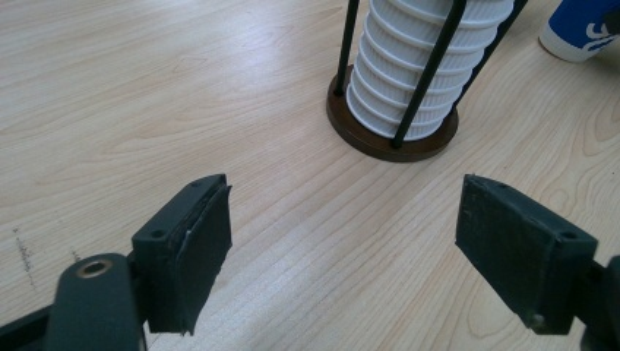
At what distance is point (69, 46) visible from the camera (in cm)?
26.6

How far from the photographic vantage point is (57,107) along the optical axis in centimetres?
22.7

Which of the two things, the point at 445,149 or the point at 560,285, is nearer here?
the point at 560,285

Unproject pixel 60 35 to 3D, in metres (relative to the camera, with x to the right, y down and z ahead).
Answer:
(-0.216, -0.121, 0.272)

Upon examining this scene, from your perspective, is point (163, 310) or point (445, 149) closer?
point (163, 310)

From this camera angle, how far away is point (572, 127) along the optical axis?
10.99 inches

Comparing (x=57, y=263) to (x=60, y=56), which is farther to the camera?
(x=60, y=56)

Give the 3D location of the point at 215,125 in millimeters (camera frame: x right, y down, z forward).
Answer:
(-69, -37, 234)

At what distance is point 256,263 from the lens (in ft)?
0.59

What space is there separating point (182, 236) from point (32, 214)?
0.17 metres

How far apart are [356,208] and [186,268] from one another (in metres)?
0.15

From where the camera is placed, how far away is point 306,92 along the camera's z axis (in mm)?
265

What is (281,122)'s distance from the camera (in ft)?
0.80

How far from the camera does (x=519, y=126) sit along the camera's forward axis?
27.2cm

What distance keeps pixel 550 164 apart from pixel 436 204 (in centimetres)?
11.4

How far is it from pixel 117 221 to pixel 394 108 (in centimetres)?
18.5

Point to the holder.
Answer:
[392,138]

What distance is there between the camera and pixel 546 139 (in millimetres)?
266
